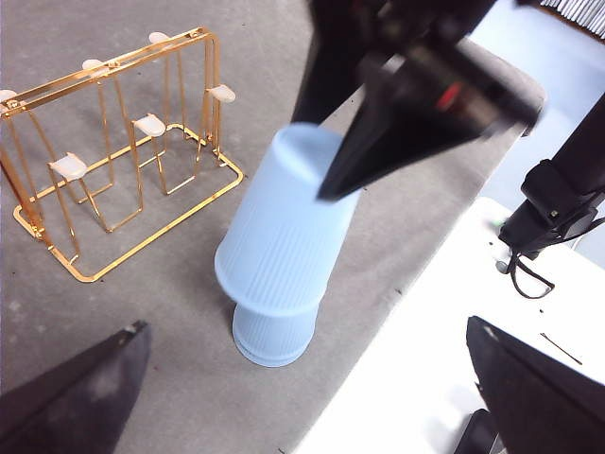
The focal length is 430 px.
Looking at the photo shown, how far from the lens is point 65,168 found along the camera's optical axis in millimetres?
343

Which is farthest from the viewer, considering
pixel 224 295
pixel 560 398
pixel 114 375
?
pixel 224 295

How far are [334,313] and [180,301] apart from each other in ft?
0.551

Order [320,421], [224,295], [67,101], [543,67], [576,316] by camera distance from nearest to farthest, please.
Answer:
[320,421] < [224,295] < [576,316] < [67,101] < [543,67]

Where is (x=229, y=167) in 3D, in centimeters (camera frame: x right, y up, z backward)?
(-10.8, 8.0, -57.6)

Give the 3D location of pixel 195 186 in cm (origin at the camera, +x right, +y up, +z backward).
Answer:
(-14.5, 5.2, -54.6)

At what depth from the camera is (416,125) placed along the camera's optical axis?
0.202m

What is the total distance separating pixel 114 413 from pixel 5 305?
399 millimetres

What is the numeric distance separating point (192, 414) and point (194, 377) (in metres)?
0.033

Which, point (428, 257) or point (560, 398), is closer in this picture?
point (560, 398)

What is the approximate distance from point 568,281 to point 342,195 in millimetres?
478

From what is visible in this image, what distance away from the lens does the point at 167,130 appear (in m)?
0.591

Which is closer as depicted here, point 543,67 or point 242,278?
point 242,278

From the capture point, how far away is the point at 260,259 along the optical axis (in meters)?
0.286

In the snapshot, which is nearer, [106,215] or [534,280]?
[106,215]

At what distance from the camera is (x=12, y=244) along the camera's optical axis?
0.452 meters

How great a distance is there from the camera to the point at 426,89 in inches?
7.40

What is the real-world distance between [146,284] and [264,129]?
291 millimetres

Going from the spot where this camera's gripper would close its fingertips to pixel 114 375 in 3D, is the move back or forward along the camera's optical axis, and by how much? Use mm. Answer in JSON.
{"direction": "back", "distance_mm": 20}

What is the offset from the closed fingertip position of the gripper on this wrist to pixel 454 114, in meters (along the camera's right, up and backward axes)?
(0.063, 0.079, -0.066)

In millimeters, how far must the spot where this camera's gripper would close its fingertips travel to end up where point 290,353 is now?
314

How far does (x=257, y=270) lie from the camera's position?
11.47 inches

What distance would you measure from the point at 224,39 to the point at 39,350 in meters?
0.566

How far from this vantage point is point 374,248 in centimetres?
54.8

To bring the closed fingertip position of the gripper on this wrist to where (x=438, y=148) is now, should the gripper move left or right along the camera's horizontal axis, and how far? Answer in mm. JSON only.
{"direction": "right", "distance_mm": 61}

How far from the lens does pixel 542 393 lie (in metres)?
0.087

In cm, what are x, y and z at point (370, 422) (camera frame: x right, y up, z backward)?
(5.9, -19.2, -42.3)
